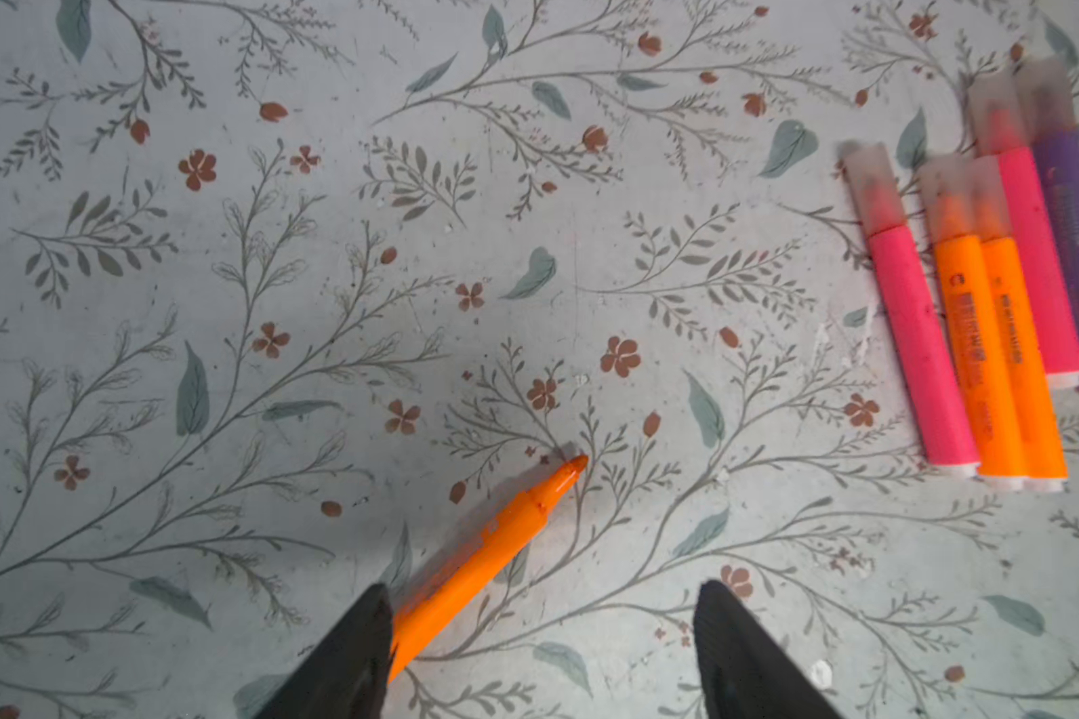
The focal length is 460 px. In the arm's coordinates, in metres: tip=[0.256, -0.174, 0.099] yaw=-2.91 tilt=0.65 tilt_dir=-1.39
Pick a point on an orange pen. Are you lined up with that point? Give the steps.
Orange pen: pixel (1037, 419)
Where the gripper would land if it went straight down: (531, 535)
Offset right in the picture ≈ 0.203 m
Offset up in the picture ≈ 0.038 m
Picture right, in the arm's axes = (cos(yaw), sin(yaw)) = (cos(-2.91), sin(-2.91)) = (-0.973, -0.230)
Picture up, in the arm's axes = (-sin(yaw), cos(yaw)) = (0.230, -0.973)
Move = offset right × picture right + offset up × picture up = 0.203 × (-0.973, -0.230) + 0.038 × (0.230, -0.973) = (-0.189, -0.084) m
New position = tip + move = (0.256, -0.174) + (-0.189, -0.084) = (0.067, -0.258) m
Length of the move = √((-0.189)² + (-0.084)²) = 0.207 m
Lined up (within 0.02 m)? 0.207 ≥ 0.02, so no
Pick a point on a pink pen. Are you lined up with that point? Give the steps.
Pink pen: pixel (905, 292)
Where the gripper would land if it went straight down: (531, 535)
Offset right in the picture ≈ 0.157 m
Offset up in the picture ≈ 0.088 m
Picture right, in the arm's axes = (cos(yaw), sin(yaw)) = (cos(-2.91), sin(-2.91)) = (-0.973, -0.230)
Picture up, in the arm's axes = (-sin(yaw), cos(yaw)) = (0.230, -0.973)
Move = offset right × picture right + offset up × picture up = 0.157 × (-0.973, -0.230) + 0.088 × (0.230, -0.973) = (-0.133, -0.122) m
New position = tip + move = (0.256, -0.174) + (-0.133, -0.122) = (0.123, -0.296) m
Length of the move = √((-0.133)² + (-0.122)²) = 0.180 m
Lined up (within 0.02 m)? 0.180 ≥ 0.02, so no
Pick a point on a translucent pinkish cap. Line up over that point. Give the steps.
Translucent pinkish cap: pixel (869, 173)
Where the gripper would land if it went straight down: (531, 535)
Offset right in the picture ≈ 0.149 m
Offset up in the picture ≈ 0.140 m
Picture right, in the arm's axes = (cos(yaw), sin(yaw)) = (cos(-2.91), sin(-2.91)) = (-0.973, -0.230)
Picture up, in the arm's axes = (-sin(yaw), cos(yaw)) = (0.230, -0.973)
Move = offset right × picture right + offset up × picture up = 0.149 × (-0.973, -0.230) + 0.140 × (0.230, -0.973) = (-0.113, -0.170) m
New position = tip + move = (0.256, -0.174) + (-0.113, -0.170) = (0.143, -0.344) m
Length of the move = √((-0.113)² + (-0.170)²) = 0.204 m
Lined up to begin with (within 0.02 m)? 0.204 ≥ 0.02, so no
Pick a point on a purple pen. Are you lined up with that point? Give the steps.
Purple pen: pixel (1041, 78)
Where the gripper would land if it went straight down: (531, 535)
Offset right in the picture ≈ 0.239 m
Offset up in the picture ≈ 0.187 m
Picture right, in the arm's axes = (cos(yaw), sin(yaw)) = (cos(-2.91), sin(-2.91)) = (-0.973, -0.230)
Picture up, in the arm's axes = (-sin(yaw), cos(yaw)) = (0.230, -0.973)
Move = offset right × picture right + offset up × picture up = 0.239 × (-0.973, -0.230) + 0.187 × (0.230, -0.973) = (-0.190, -0.237) m
New position = tip + move = (0.256, -0.174) + (-0.190, -0.237) = (0.066, -0.411) m
Length of the move = √((-0.190)² + (-0.237)²) = 0.304 m
Lined up (within 0.02 m)? 0.304 ≥ 0.02, so no
